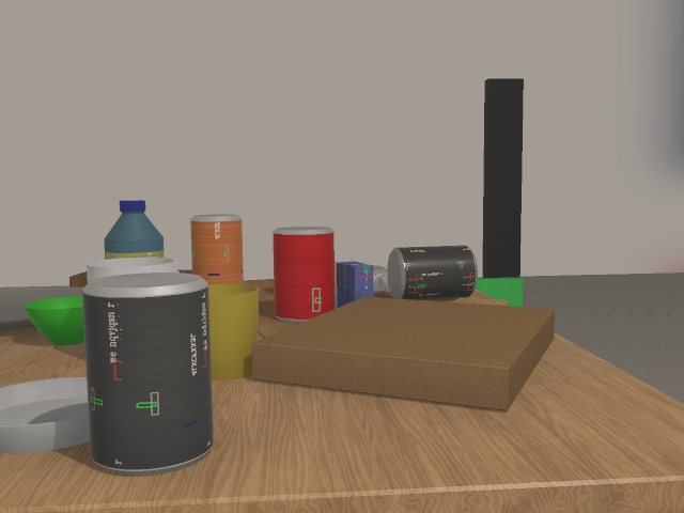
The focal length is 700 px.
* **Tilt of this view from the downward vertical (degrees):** 84
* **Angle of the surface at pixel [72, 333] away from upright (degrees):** 37
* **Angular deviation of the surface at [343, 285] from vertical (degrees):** 0
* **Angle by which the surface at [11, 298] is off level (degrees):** 17
